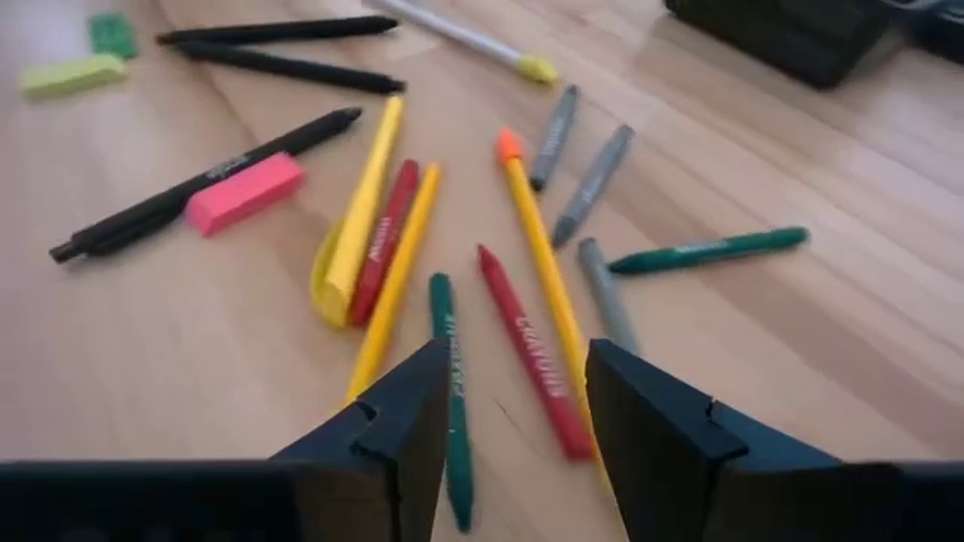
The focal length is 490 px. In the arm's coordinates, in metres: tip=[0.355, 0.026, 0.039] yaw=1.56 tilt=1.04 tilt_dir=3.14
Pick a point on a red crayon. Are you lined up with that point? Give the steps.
Red crayon: at (529, 362)
Going straight down, the gripper lands at: (513, 446)
Offset right in the picture ≈ 0.006 m
Offset up in the picture ≈ 0.028 m
Picture right, in the arm's axes = (cos(yaw), sin(yaw)) = (cos(1.56), sin(1.56)) = (0.011, 1.000)
Picture up, in the arm's axes = (-sin(yaw), cos(yaw)) = (-1.000, 0.011)
Move = offset right × picture right + offset up × picture up = 0.006 × (0.011, 1.000) + 0.028 × (-1.000, 0.011) = (-0.028, 0.006) m
Goal = tip + move = (0.355, 0.026) + (-0.028, 0.006) = (0.327, 0.032) m
Distance to move = √((-0.028)² + 0.006²) = 0.029 m
Lined up (within 0.02 m)? 0.029 ≥ 0.02, so no
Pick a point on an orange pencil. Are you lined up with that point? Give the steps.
Orange pencil: at (539, 264)
Going straight down, the gripper lands at: (513, 446)
Offset right in the picture ≈ 0.012 m
Offset up in the picture ≈ 0.070 m
Picture right, in the arm's axes = (cos(yaw), sin(yaw)) = (cos(1.56), sin(1.56)) = (0.011, 1.000)
Picture up, in the arm's axes = (-sin(yaw), cos(yaw)) = (-1.000, 0.011)
Move = offset right × picture right + offset up × picture up = 0.012 × (0.011, 1.000) + 0.070 × (-1.000, 0.011) = (-0.070, 0.013) m
Goal = tip + move = (0.355, 0.026) + (-0.070, 0.013) = (0.285, 0.039) m
Distance to move = √((-0.070)² + 0.013²) = 0.071 m
Lined up (within 0.02 m)? 0.071 ≥ 0.02, so no
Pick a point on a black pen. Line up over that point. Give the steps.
Black pen: at (204, 184)
Going straight down, the gripper lands at: (513, 446)
Offset right in the picture ≈ -0.131 m
Offset up in the picture ≈ 0.109 m
Picture right, in the arm's axes = (cos(yaw), sin(yaw)) = (cos(1.56), sin(1.56)) = (0.011, 1.000)
Picture up, in the arm's axes = (-sin(yaw), cos(yaw)) = (-1.000, 0.011)
Move = offset right × picture right + offset up × picture up = -0.131 × (0.011, 1.000) + 0.109 × (-1.000, 0.011) = (-0.110, -0.130) m
Goal = tip + move = (0.355, 0.026) + (-0.110, -0.130) = (0.245, -0.104) m
Distance to move = √((-0.110)² + (-0.130)²) = 0.170 m
Already lined up (within 0.02 m)? 0.170 ≥ 0.02, so no
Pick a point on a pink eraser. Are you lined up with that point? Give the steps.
Pink eraser: at (244, 191)
Going straight down, the gripper lands at: (513, 446)
Offset right in the picture ≈ -0.112 m
Offset up in the picture ≈ 0.105 m
Picture right, in the arm's axes = (cos(yaw), sin(yaw)) = (cos(1.56), sin(1.56)) = (0.011, 1.000)
Picture up, in the arm's axes = (-sin(yaw), cos(yaw)) = (-1.000, 0.011)
Move = offset right × picture right + offset up × picture up = -0.112 × (0.011, 1.000) + 0.105 × (-1.000, 0.011) = (-0.106, -0.111) m
Goal = tip + move = (0.355, 0.026) + (-0.106, -0.111) = (0.249, -0.085) m
Distance to move = √((-0.106)² + (-0.111)²) = 0.153 m
Lined up (within 0.02 m)? 0.153 ≥ 0.02, so no
